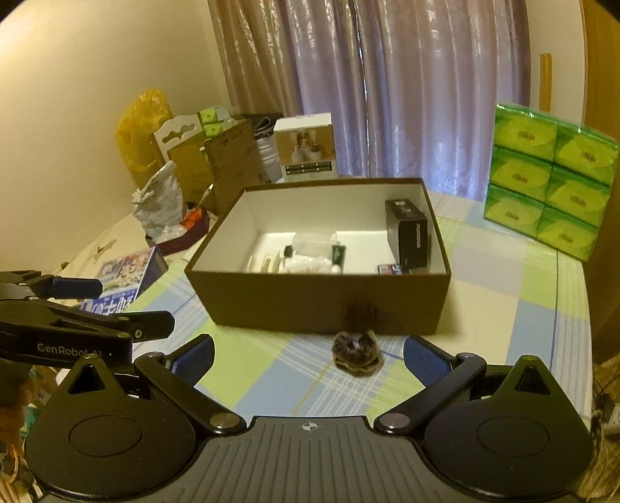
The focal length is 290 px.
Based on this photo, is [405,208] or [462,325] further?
[405,208]

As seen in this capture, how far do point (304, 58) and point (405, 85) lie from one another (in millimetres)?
577

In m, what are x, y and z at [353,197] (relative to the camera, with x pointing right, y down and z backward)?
(0.082, -0.129, -0.517)

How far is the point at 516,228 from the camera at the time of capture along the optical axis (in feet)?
1.597

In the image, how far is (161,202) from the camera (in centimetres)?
117.8

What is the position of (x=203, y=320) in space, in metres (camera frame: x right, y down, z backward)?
(-0.178, 0.089, -0.459)

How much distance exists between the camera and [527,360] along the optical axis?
2.79 inches

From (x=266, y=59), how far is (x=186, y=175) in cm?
92.6

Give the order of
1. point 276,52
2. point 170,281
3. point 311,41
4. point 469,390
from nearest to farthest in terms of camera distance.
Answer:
point 469,390 → point 170,281 → point 311,41 → point 276,52

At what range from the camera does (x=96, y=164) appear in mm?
1268

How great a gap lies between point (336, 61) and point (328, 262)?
129.5 centimetres

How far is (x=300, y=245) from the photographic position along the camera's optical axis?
0.565 meters

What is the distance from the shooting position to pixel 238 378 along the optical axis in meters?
0.368

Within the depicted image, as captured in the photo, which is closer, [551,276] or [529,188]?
[551,276]

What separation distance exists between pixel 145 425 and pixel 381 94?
1.599 meters

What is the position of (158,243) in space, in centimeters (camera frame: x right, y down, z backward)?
(-63.6, -10.2, -110.2)

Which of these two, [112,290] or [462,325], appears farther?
[112,290]

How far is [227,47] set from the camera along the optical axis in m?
1.477

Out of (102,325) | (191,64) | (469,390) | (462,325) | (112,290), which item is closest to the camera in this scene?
(469,390)

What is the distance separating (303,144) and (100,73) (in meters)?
1.492

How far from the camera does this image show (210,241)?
43.6 centimetres

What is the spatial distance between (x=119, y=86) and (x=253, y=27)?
88.9cm

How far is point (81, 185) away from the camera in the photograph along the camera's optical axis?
1.235m
